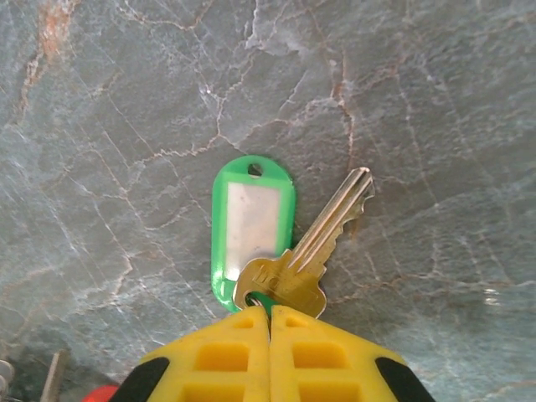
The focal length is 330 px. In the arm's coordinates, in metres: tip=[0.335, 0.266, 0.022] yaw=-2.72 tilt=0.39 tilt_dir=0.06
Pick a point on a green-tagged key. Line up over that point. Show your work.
Green-tagged key: pixel (303, 265)
Spot straight below the gripper: (278, 311)
Gap right in the picture: about 0.007 m
Gap up in the picture: about 0.018 m
Picture right, in the arm's axes = (cos(yaw), sin(yaw)) = (cos(-2.72), sin(-2.72)) = (-0.912, -0.409)
Picture up, in the arm's axes = (-sin(yaw), cos(yaw)) = (0.409, -0.912)
Move = gap right * picture right + gap up * picture up = 0.007 * (-0.912, -0.409) + 0.018 * (0.409, -0.912) = (0.001, -0.019) m
Target = tip + move = (0.335, 0.266) + (0.001, -0.019) = (0.336, 0.247) m
Length of the move = sqrt(0.001^2 + (-0.019)^2) = 0.019 m
Lined up before the move (within 0.02 m)? 0.019 < 0.02, so yes
